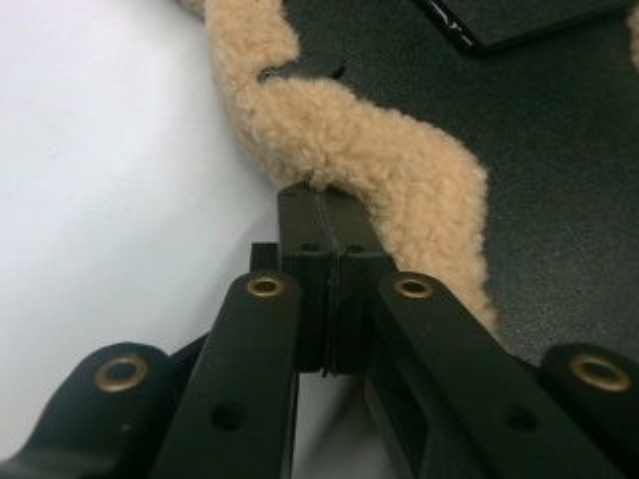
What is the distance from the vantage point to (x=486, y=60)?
5.52 inches

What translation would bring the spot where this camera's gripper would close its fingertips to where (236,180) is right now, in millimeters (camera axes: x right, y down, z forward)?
(-20, -12, 14)

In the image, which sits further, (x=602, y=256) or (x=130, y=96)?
(x=130, y=96)

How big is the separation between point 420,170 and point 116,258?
0.080 metres

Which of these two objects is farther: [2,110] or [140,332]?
[2,110]

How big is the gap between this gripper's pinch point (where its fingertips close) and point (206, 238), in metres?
0.028

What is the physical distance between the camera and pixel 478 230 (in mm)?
104

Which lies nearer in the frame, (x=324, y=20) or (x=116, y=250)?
(x=116, y=250)

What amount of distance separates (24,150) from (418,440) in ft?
0.428

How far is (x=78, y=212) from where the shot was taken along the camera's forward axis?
0.378 ft

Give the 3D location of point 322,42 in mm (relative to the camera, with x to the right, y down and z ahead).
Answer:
(1, -63, 139)

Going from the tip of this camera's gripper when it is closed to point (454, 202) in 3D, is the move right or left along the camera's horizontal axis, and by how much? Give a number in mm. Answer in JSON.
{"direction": "right", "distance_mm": 35}

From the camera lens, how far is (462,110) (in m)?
0.127

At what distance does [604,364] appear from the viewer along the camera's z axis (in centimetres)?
6.3

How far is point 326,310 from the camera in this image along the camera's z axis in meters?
0.082

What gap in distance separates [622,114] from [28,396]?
0.577ft

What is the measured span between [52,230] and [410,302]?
97mm

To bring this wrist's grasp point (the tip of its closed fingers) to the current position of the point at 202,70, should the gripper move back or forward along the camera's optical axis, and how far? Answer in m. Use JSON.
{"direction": "forward", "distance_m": 0.031}

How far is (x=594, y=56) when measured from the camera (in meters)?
0.146

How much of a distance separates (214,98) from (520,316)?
0.104 m

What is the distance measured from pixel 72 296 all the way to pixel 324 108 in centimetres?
8.0

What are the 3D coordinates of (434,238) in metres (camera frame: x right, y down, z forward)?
(0.026, 0.000, 0.101)

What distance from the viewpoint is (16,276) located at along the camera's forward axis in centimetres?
10.7

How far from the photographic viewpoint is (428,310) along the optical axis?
70 mm

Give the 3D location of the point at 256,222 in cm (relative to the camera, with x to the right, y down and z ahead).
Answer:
(-1.7, -0.5, 11.6)
